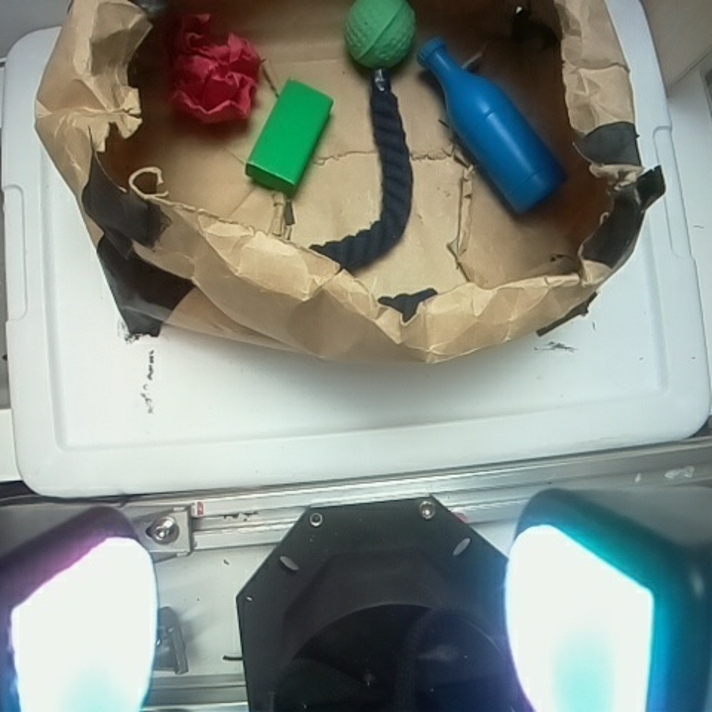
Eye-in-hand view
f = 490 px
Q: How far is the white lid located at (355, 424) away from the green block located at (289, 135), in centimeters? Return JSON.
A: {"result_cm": 17.2}
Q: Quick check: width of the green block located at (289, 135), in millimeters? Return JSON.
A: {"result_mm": 32}
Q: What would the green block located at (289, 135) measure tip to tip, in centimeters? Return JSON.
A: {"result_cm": 6.4}
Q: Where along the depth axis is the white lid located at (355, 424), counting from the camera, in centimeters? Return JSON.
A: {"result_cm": 29.1}
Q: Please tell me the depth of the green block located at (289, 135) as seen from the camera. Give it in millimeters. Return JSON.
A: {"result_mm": 277}
